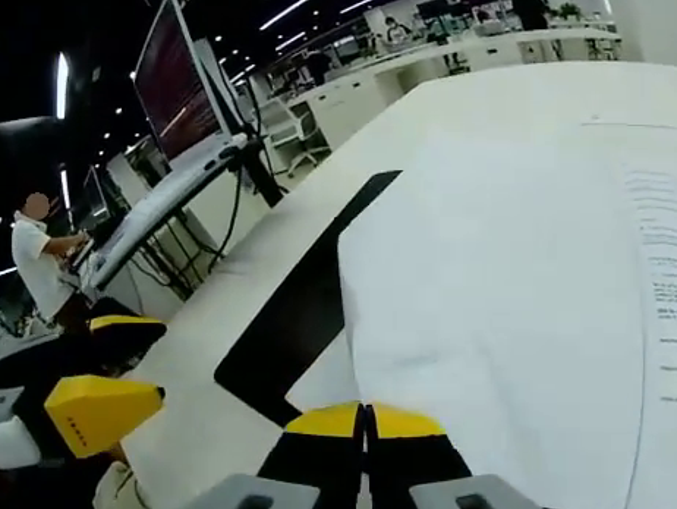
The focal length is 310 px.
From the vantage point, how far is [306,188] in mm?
497

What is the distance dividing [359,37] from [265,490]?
6.156 meters

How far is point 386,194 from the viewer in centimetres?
34.7

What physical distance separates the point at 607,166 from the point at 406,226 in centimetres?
20.7

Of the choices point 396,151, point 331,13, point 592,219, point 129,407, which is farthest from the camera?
point 331,13

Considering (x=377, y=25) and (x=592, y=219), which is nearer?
(x=592, y=219)

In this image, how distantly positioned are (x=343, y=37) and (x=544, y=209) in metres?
5.976

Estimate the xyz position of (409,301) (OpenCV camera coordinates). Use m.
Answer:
(0.047, 0.031, 0.201)

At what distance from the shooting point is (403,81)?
8.534 feet

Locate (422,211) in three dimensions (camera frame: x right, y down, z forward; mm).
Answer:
(79, -40, 282)

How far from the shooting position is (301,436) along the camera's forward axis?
0.258 feet

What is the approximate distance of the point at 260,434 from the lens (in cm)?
17.2

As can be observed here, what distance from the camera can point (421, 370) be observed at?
0.512 feet

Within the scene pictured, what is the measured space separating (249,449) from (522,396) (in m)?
0.164

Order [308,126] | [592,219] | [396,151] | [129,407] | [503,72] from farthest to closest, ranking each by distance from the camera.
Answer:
1. [308,126]
2. [503,72]
3. [396,151]
4. [592,219]
5. [129,407]

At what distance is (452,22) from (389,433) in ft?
19.866

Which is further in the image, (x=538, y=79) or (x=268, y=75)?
(x=268, y=75)

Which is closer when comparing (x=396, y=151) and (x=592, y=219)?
(x=592, y=219)

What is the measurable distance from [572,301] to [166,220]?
0.392 m

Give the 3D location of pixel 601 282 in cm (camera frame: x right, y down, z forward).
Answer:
(15.1, 1.4, 13.0)

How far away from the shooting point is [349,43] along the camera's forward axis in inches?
186.30

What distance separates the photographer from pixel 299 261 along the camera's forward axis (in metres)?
0.317

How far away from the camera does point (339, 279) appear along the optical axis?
262 mm
